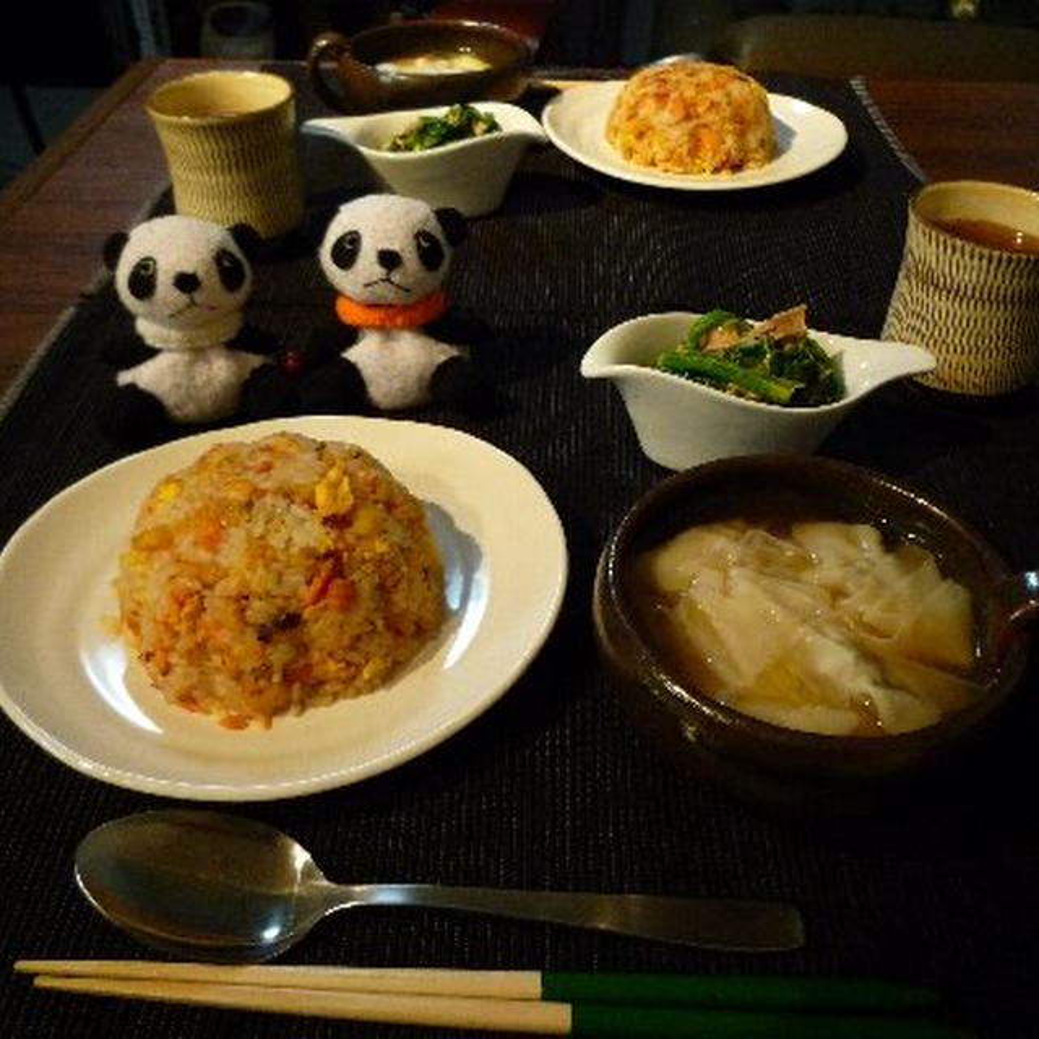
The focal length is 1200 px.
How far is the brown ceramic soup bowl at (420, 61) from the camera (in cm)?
72.7
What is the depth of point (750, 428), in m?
0.449
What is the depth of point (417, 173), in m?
0.638
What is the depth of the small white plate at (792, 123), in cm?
71.0
